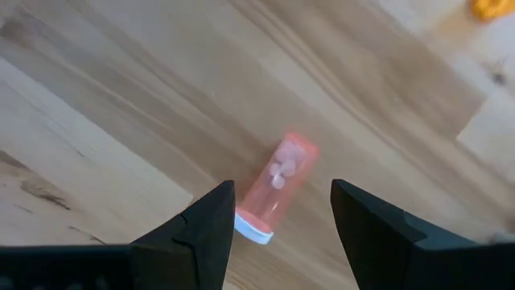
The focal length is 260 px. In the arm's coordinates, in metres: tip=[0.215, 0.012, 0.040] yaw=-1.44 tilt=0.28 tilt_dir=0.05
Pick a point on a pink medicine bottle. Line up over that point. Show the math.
Pink medicine bottle: at (261, 209)
Spot straight below the gripper: (278, 168)
Error right in the picture ≈ -0.010 m
Error up in the picture ≈ -0.025 m
Picture right, in the arm's axes = (cos(yaw), sin(yaw)) = (cos(-1.44), sin(-1.44)) = (0.130, -0.991)
Picture up, in the arm's axes = (-sin(yaw), cos(yaw)) = (0.991, 0.130)
Move = error right * picture right + error up * picture up = -0.010 * (0.130, -0.991) + (-0.025) * (0.991, 0.130) = (-0.026, 0.007) m
Goal = tip + move = (0.215, 0.012) + (-0.026, 0.007) = (0.189, 0.019) m
Length of the move = sqrt((-0.026)^2 + 0.007^2) = 0.027 m
Lined up before moving (within 0.02 m)? 0.027 >= 0.02, so no
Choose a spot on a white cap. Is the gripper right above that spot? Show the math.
White cap: at (247, 230)
Spot straight below the gripper: (278, 168)
Error right in the picture ≈ -0.019 m
Error up in the picture ≈ -0.034 m
Picture right, in the arm's axes = (cos(yaw), sin(yaw)) = (cos(-1.44), sin(-1.44)) = (0.130, -0.991)
Picture up, in the arm's axes = (-sin(yaw), cos(yaw)) = (0.991, 0.130)
Move = error right * picture right + error up * picture up = -0.019 * (0.130, -0.991) + (-0.034) * (0.991, 0.130) = (-0.036, 0.014) m
Goal = tip + move = (0.215, 0.012) + (-0.036, 0.014) = (0.179, 0.026) m
Length of the move = sqrt((-0.036)^2 + 0.014^2) = 0.039 m
Lined up (within 0.02 m)? 0.039 >= 0.02, so no
